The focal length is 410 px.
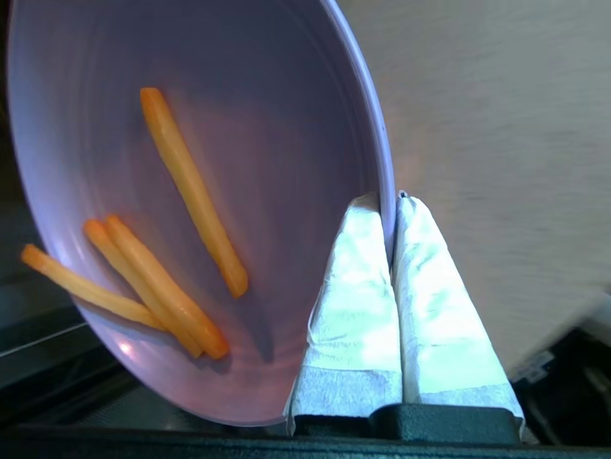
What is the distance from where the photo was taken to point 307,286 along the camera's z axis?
6.38 inches

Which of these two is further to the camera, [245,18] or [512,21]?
[512,21]

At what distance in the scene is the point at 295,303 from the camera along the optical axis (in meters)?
0.17

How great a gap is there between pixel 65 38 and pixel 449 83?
19.3 cm

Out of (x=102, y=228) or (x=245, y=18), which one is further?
(x=102, y=228)

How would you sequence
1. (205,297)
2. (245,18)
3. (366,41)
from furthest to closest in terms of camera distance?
(366,41), (205,297), (245,18)

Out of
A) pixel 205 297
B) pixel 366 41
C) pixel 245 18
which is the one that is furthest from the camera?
pixel 366 41

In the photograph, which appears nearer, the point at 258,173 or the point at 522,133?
the point at 258,173

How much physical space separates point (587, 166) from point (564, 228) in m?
0.04

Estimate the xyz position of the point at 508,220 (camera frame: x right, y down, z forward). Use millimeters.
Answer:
(120, -6, 233)

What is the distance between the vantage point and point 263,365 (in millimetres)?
172

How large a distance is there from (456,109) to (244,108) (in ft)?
0.46

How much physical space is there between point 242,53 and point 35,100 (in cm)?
9.8

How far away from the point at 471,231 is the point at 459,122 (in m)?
0.07

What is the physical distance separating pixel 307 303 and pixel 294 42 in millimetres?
94

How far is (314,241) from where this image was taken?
6.17 inches

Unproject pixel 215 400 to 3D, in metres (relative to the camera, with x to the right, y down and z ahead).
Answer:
(-0.037, 0.071, 0.175)

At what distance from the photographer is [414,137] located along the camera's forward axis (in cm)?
25.6

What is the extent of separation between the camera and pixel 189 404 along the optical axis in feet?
0.58

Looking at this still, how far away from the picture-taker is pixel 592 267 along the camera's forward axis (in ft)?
0.70

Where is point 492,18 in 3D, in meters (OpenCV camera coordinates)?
(0.104, -0.118, 0.219)

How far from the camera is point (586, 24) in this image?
19.6 cm

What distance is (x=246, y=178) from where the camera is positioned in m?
0.17
